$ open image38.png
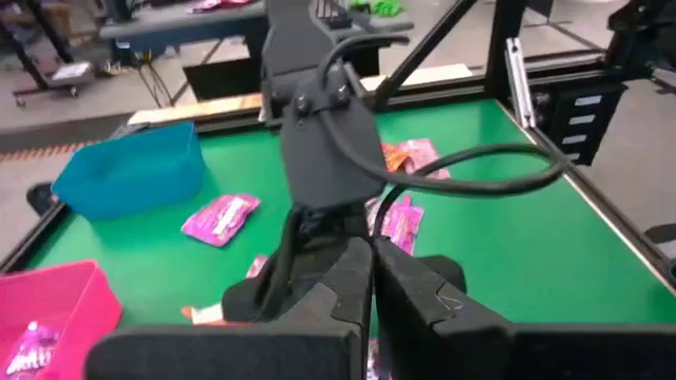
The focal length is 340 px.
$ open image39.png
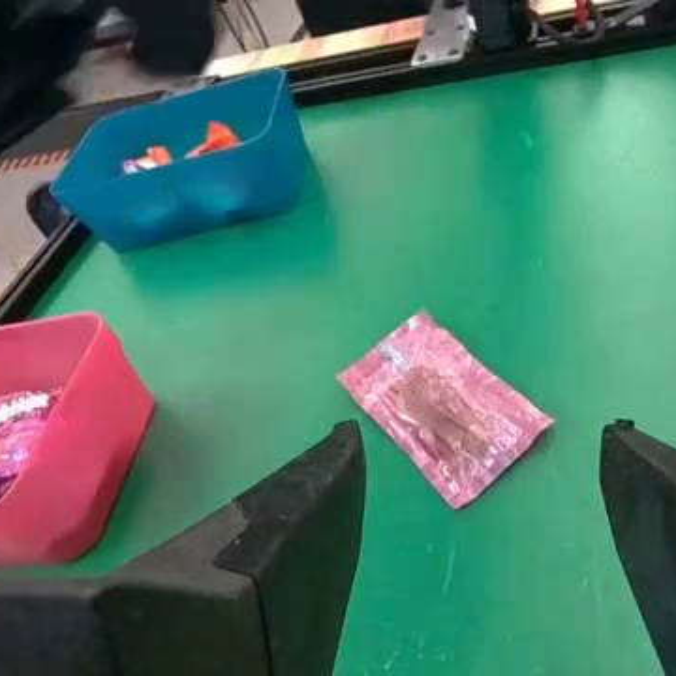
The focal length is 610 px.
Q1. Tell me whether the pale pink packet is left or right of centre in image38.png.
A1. Left

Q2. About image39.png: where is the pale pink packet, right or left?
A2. Right

